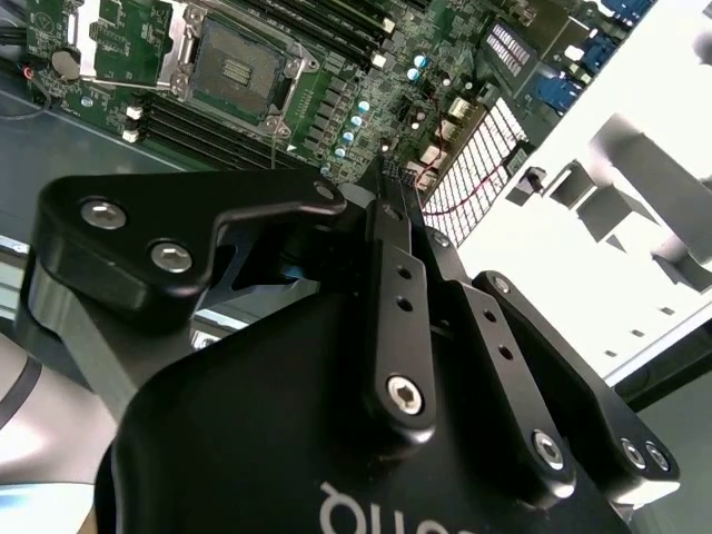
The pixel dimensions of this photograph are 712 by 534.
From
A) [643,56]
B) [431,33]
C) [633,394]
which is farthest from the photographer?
[633,394]

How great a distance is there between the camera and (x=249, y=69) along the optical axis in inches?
12.33

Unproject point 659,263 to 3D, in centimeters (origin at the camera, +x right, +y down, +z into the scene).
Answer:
(28.7, -0.2, 41.0)

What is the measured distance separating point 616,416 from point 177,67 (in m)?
0.330

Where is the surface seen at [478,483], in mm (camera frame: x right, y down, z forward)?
(20, 35, 71)

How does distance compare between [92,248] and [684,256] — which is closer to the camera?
[92,248]

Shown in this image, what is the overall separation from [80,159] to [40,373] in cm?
21.3

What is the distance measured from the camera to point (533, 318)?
0.384ft

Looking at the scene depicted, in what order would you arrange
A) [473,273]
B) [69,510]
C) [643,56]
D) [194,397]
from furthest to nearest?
[69,510] → [473,273] → [643,56] → [194,397]

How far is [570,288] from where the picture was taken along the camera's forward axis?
45.3 cm

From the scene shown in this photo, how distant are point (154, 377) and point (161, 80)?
1.011 ft

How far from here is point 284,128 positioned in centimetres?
34.1

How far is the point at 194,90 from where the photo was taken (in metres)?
0.325

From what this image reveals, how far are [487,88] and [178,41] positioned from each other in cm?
21.1

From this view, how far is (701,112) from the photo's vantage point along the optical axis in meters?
0.331

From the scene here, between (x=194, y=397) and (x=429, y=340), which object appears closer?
(x=194, y=397)

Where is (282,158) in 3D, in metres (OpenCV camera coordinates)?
(-0.058, -0.087, 0.357)

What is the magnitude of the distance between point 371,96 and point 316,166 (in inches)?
2.81

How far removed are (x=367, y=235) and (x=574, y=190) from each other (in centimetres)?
29.3

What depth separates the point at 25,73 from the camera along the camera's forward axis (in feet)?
1.002

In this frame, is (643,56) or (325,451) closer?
(325,451)

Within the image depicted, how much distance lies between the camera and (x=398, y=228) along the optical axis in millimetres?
121

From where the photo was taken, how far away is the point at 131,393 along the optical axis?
0.066 meters
